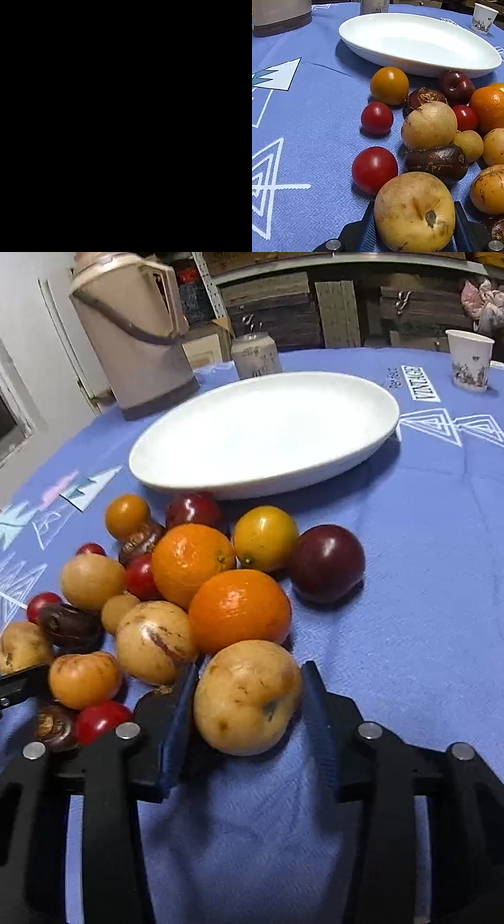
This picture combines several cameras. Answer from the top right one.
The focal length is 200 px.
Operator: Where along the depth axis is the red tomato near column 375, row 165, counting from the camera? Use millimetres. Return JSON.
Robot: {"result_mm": 123}
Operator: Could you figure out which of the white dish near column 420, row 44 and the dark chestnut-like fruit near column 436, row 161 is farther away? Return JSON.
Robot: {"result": "white dish"}
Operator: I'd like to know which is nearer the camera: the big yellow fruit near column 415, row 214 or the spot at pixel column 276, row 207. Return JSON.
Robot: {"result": "big yellow fruit near column 415, row 214"}
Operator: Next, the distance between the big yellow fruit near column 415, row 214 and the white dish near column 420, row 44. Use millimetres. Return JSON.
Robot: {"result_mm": 312}
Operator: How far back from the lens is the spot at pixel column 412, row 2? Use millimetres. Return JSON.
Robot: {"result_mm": 1251}
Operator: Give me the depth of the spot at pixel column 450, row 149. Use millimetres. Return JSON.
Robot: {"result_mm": 130}
